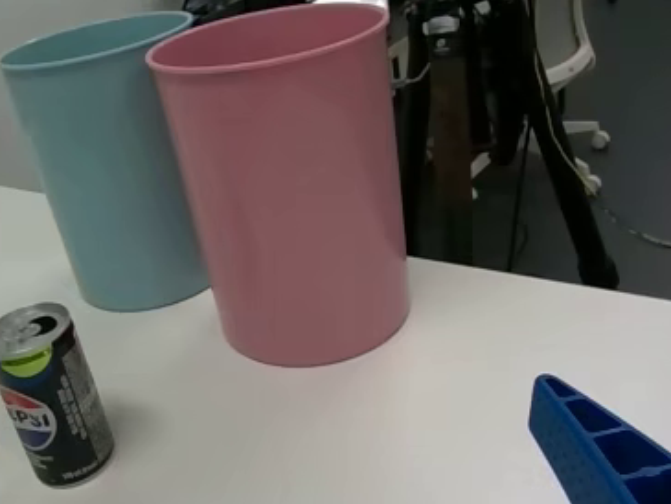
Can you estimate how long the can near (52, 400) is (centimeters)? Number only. 11.3
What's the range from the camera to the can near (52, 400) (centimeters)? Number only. 41.7
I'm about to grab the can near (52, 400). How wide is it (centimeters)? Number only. 5.2
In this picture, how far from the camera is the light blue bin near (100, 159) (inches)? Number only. 21.9
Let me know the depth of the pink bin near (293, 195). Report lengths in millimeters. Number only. 451
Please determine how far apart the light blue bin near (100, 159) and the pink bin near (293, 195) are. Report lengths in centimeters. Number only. 18.0
